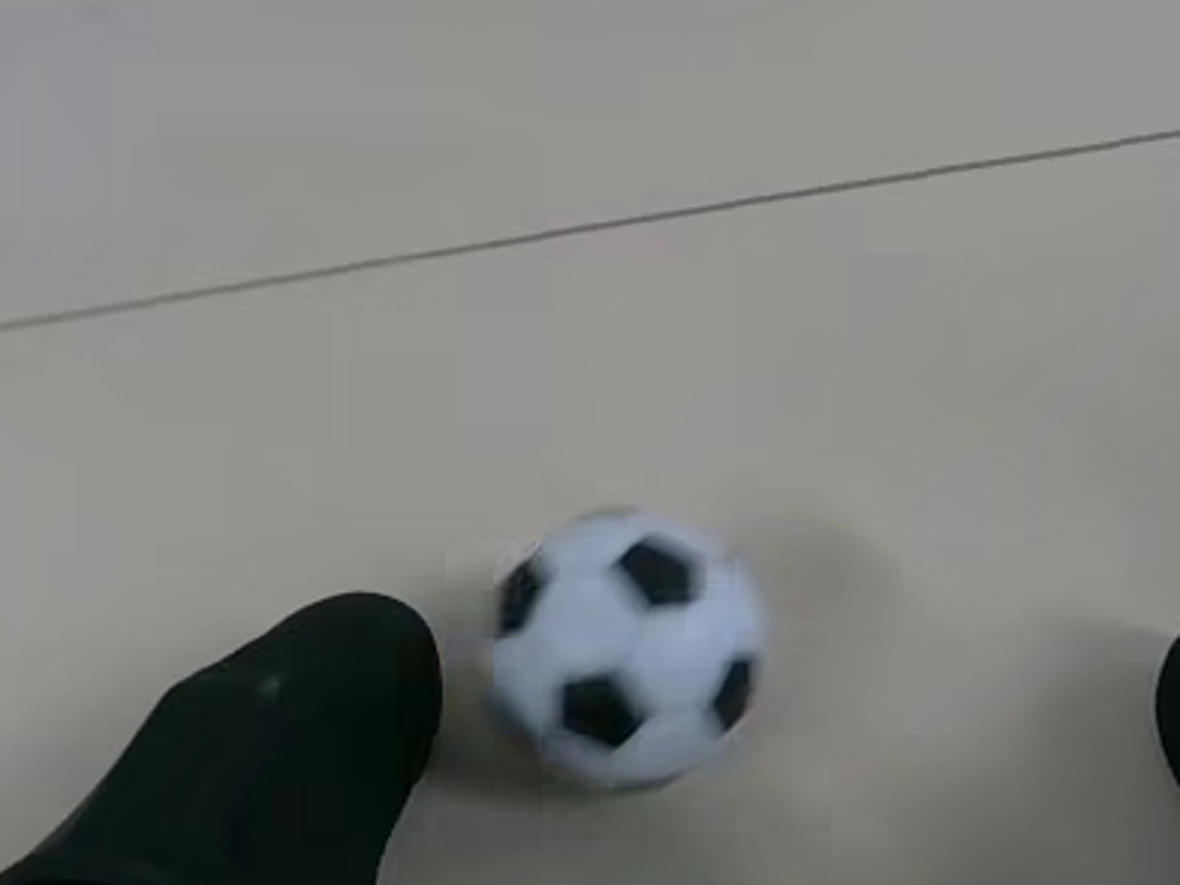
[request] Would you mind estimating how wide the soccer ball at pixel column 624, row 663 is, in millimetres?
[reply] 21
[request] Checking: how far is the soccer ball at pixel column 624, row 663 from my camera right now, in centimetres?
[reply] 8.9
